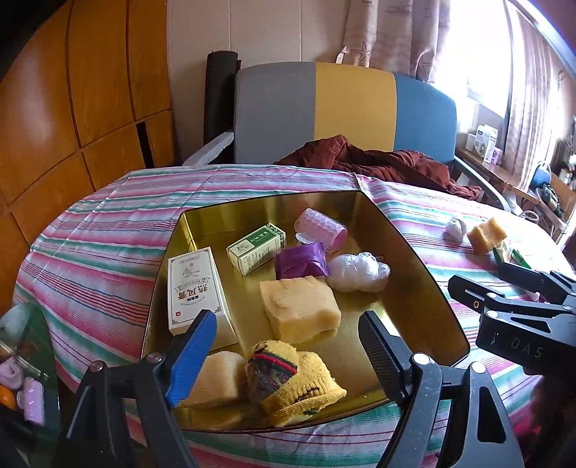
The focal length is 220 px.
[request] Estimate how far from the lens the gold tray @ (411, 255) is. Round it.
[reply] approx. 22 cm
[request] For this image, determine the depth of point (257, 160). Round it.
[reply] approx. 98 cm
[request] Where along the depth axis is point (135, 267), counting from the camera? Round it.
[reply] approx. 28 cm
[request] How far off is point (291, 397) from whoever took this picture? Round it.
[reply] approx. 12 cm
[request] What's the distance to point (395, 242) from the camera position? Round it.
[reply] approx. 25 cm
